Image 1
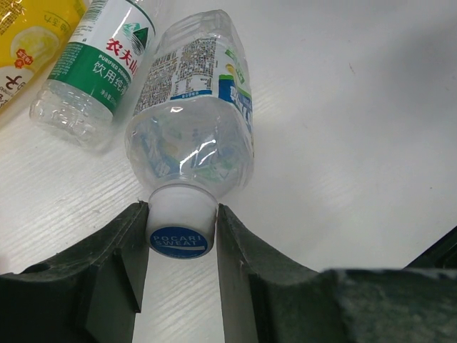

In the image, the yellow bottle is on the left.
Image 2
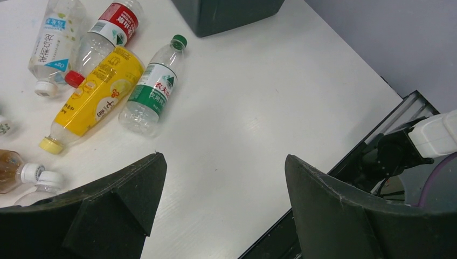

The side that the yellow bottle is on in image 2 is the left.
